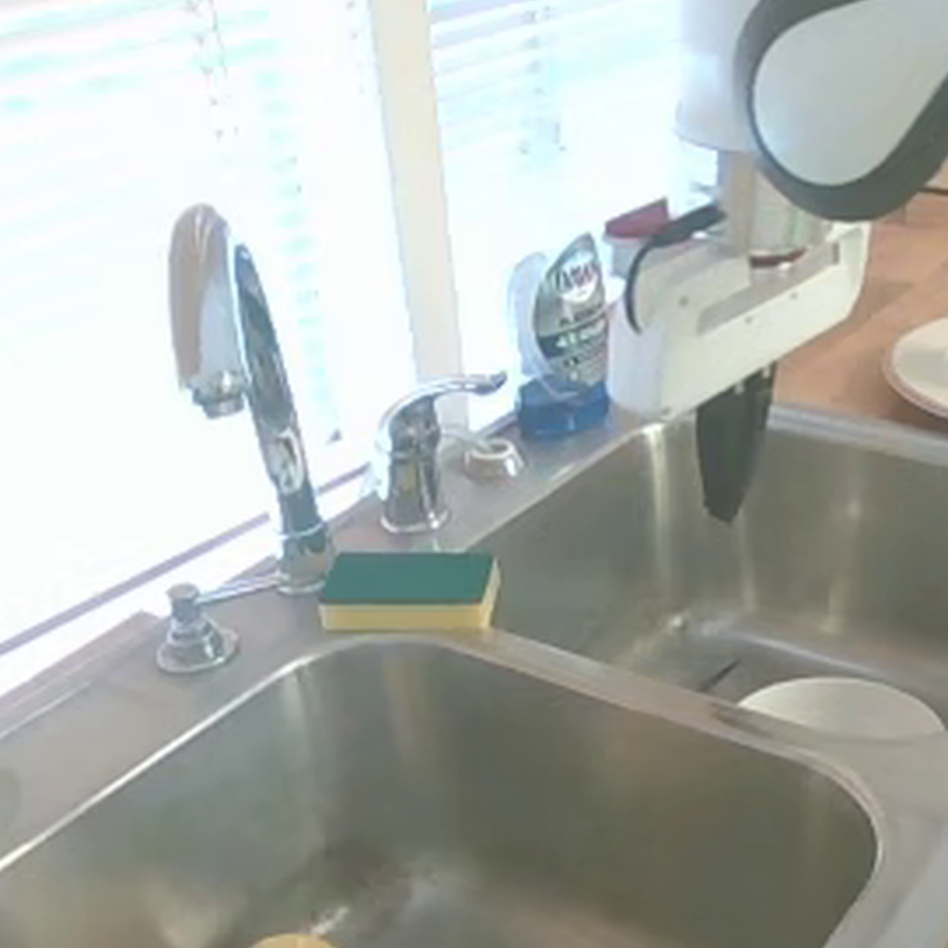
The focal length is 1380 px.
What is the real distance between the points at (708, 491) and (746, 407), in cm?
6.1
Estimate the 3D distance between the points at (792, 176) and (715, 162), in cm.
11.2
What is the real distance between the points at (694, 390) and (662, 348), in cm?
4.1
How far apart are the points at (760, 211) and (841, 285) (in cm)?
12.8
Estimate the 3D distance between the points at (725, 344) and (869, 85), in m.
0.199
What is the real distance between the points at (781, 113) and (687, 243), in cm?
13.2
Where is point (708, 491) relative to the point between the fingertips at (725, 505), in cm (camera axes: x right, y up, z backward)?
-1.1, 0.7, 1.0
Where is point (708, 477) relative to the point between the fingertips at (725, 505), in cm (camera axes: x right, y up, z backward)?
-1.1, 1.4, 1.8
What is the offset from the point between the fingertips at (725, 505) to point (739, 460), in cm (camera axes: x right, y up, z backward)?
0.7, 2.3, 3.2
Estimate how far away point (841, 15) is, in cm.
52.7
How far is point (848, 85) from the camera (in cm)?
53.2
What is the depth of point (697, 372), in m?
0.703
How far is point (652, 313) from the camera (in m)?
0.667
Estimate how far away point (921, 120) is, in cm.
53.3
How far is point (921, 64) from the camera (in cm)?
52.3
